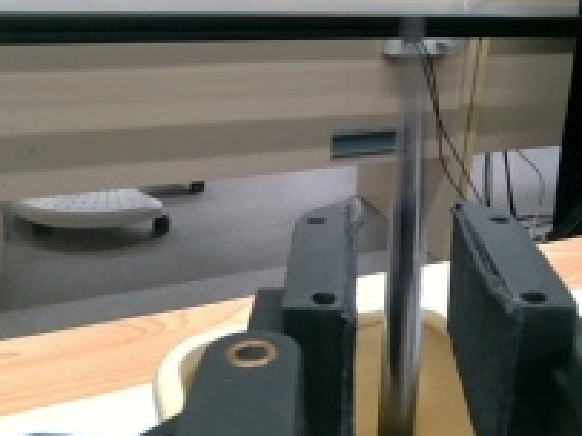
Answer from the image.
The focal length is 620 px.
Q: ok so the point at (557, 385) and the point at (569, 233), which one is further away from the camera in this shot
Answer in a sentence.
A: Of the point at (557, 385) and the point at (569, 233), the more remote from the camera is the point at (569, 233).
Q: Work out how far the point at (67, 202) is from the camera's viewpoint. Answer in m. No need to be exact. Tell me briefly.
A: The point at (67, 202) is at a depth of 1.8 m.
Q: Depth to the point at (38, 98), please. Answer in m. No need to be exact. Answer in a sentence.
A: The photo places the point at (38, 98) at a depth of 1.2 m.
Q: Checking: how far is the point at (557, 385) from the point at (67, 202), in m? No need to be exact. Answer in a sentence.
A: Measured point to point, the point at (557, 385) and the point at (67, 202) are 1.9 m apart.
Q: What's the z-distance of the point at (328, 139) from the camera, in m? No need to be exact. Answer in a sentence.
A: In camera coordinates, the point at (328, 139) has a depth of 1.5 m.
Q: What's the camera's distance to the point at (133, 58), in m? No need to be exact. Answer in a sentence.
A: From where the picture was taken, the point at (133, 58) is about 1.3 m away.
Q: Estimate the true distance between the point at (38, 98) and the point at (133, 58). Answer in m. No need to be exact. Answer in a sentence.
A: As the crow flies, the point at (38, 98) to the point at (133, 58) is 0.2 m.
Q: is the point at (276, 403) closer than 0.031 m to the camera
(yes/no)
A: no
